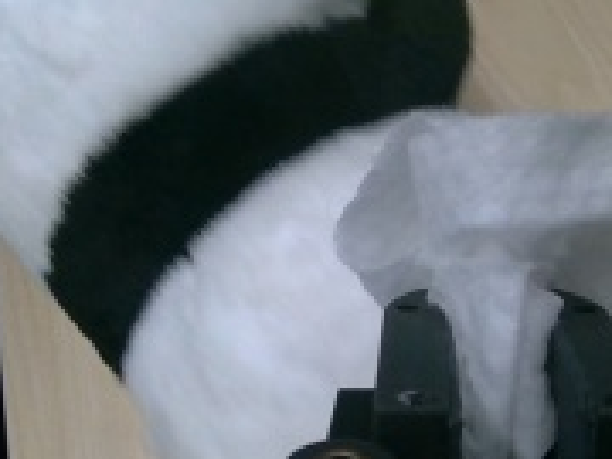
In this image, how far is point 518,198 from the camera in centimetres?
9.4

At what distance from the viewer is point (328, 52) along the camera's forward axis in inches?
6.59

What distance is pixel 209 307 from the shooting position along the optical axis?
0.152 m

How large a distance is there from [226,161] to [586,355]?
0.321ft

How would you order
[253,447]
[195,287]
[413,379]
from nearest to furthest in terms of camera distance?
[413,379] → [253,447] → [195,287]

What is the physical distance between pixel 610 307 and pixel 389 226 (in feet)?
0.125

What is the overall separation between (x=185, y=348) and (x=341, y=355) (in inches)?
1.74

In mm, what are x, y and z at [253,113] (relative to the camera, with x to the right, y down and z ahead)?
(-10, -24, 160)

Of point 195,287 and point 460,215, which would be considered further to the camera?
point 195,287

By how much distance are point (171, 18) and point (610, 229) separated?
0.107 meters

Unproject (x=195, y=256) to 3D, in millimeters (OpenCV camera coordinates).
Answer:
(-22, 6, 159)

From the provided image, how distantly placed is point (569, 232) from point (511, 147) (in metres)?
0.014

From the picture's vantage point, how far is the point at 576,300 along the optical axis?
0.308 ft

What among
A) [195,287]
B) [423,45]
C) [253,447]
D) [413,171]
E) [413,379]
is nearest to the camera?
[413,379]

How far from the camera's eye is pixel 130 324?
16.8 cm

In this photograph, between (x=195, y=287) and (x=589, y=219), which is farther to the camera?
(x=195, y=287)

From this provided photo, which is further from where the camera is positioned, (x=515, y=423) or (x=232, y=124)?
(x=232, y=124)

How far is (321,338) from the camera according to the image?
0.417 feet

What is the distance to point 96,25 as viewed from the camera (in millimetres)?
167

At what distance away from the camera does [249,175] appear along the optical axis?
158 mm

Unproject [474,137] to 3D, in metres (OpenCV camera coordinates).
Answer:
(0.022, -0.012, 0.095)

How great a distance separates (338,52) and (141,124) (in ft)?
0.148

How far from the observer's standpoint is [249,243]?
151 millimetres
